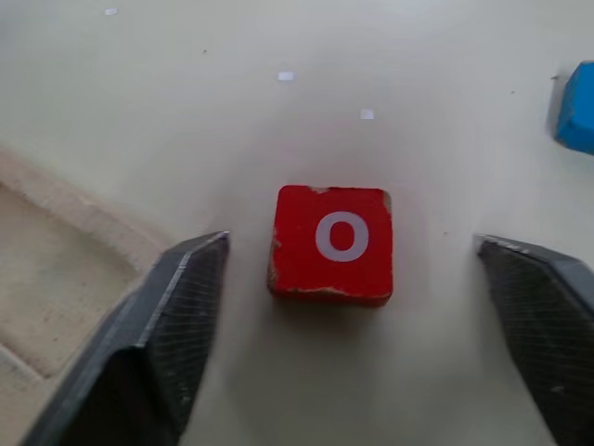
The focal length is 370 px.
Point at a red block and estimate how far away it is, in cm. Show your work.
Pixel: (330, 250)
Opposite edges: (272, 243), (392, 248)
Span in pixels = sqrt((392 - 272)**2 + (248 - 243)**2) = 120 px
Physical span ~ 2.9 cm
Depth = focal length * physical span / span in pixels = 370 * 2.9 / 120 = 8.9 cm
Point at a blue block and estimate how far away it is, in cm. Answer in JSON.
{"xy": [576, 116], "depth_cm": 11.4}
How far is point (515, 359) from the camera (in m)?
0.077
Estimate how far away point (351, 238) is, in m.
0.089
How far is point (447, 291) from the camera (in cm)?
9.6
